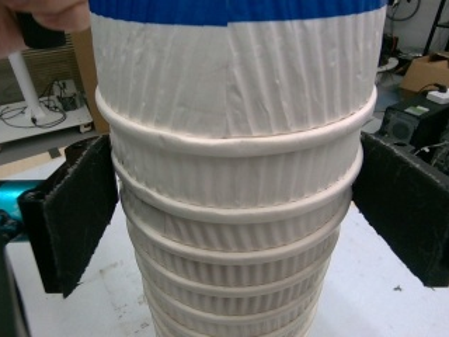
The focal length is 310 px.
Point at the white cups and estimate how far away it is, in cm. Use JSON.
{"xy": [236, 232], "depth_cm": 7.3}
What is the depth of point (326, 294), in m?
0.351
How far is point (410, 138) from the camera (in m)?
1.442
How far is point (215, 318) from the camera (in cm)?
9.5
